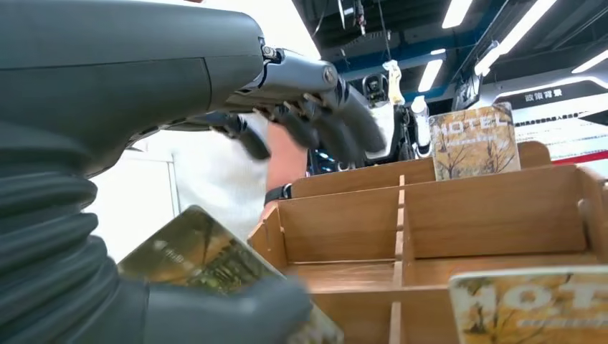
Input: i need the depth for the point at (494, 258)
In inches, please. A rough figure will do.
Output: 7 in
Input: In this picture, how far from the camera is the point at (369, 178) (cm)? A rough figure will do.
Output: 23 cm
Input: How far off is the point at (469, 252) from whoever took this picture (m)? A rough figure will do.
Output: 0.19 m
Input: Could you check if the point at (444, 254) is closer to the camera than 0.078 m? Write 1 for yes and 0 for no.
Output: 0
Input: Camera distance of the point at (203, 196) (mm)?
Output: 687 mm
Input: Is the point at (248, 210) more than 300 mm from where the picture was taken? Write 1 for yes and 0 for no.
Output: 1
